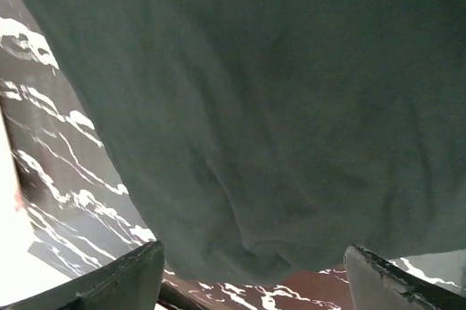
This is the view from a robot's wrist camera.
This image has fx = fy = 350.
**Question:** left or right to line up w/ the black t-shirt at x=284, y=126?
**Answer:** Easy: right.

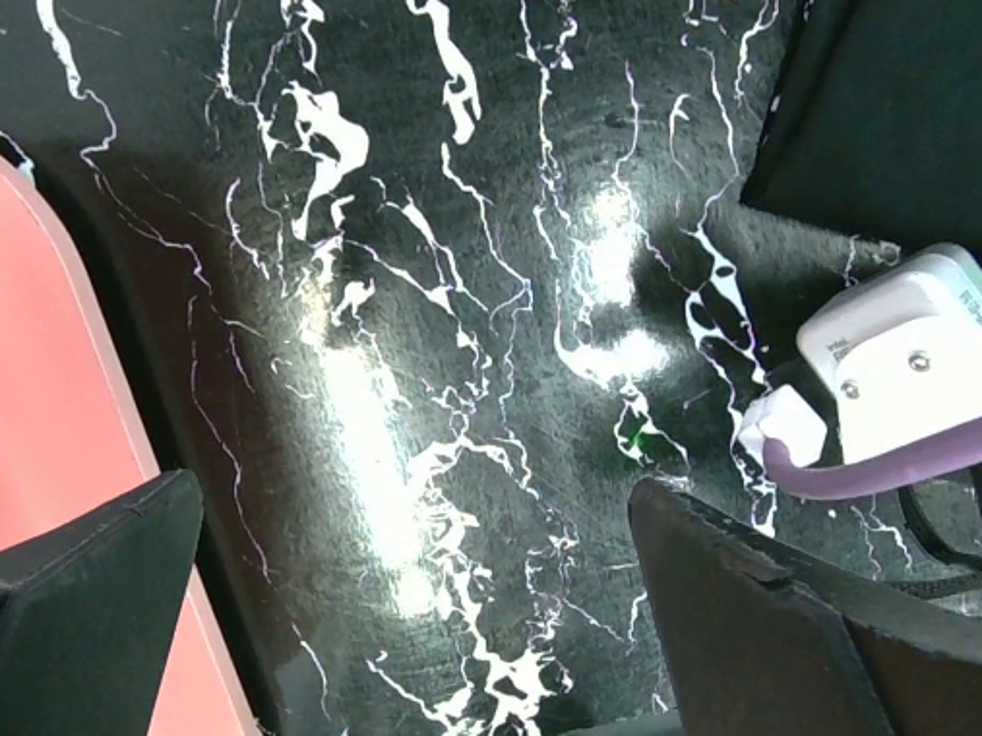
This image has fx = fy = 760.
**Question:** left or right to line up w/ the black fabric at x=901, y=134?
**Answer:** Easy: right.

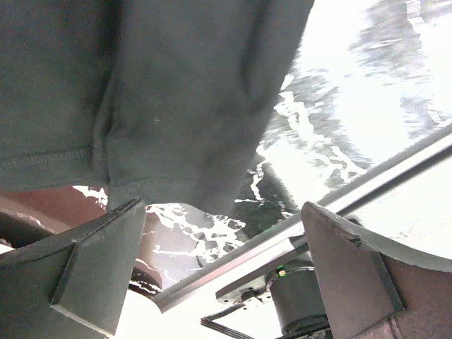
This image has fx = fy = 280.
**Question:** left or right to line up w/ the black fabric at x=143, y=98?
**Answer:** Easy: left.

